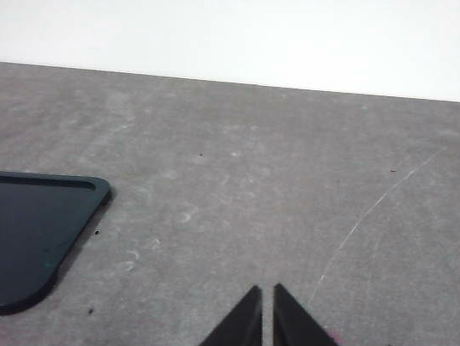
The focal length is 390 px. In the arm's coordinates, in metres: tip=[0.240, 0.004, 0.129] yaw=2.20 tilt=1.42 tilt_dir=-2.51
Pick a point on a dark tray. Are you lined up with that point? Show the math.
Dark tray: at (37, 214)
Going straight down, the gripper lands: below the picture
Error right in the picture ≈ -0.193 m
Error up in the picture ≈ 0.190 m
Picture right, in the arm's axes = (cos(yaw), sin(yaw)) = (cos(2.20), sin(2.20)) = (-0.589, 0.808)
Picture up, in the arm's axes = (-sin(yaw), cos(yaw)) = (-0.808, -0.589)
Move = error right · picture right + error up · picture up = -0.193 · (-0.589, 0.808) + 0.190 · (-0.808, -0.589) = (-0.040, -0.268) m
New position = tip + move = (0.240, 0.004) + (-0.040, -0.268) = (0.200, -0.264) m
Length of the move = √((-0.040)² + (-0.268)²) = 0.271 m
Lined up (within 0.02 m)? 0.271 ≥ 0.02, so no
